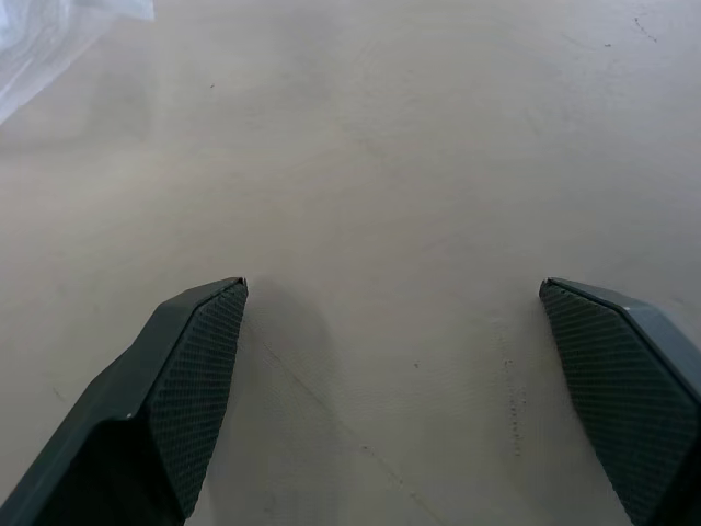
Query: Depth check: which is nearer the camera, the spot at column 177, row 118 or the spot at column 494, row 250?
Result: the spot at column 494, row 250
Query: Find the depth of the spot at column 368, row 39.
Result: 14.8 centimeters
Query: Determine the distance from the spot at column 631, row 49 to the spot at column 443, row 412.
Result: 14.1 centimeters
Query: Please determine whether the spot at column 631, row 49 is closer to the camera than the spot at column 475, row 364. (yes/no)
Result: no
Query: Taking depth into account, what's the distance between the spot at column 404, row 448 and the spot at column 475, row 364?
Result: 2.4 centimeters
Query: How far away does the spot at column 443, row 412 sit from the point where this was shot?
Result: 9.2 centimeters
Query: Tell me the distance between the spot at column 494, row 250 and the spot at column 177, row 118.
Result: 10.5 centimeters
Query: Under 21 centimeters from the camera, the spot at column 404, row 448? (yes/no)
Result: yes
